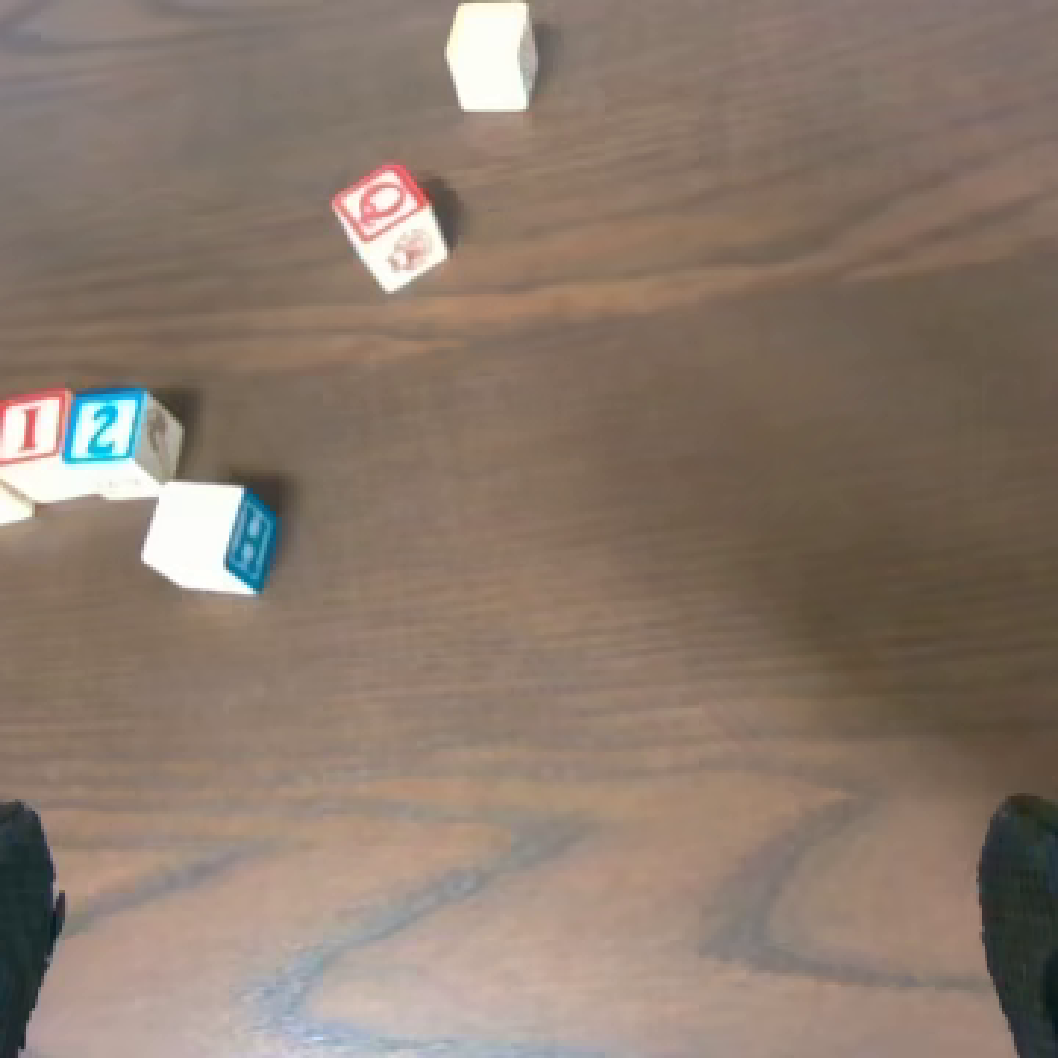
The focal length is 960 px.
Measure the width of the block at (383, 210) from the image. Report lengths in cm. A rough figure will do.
3 centimeters
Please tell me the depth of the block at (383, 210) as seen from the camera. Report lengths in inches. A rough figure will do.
14 inches
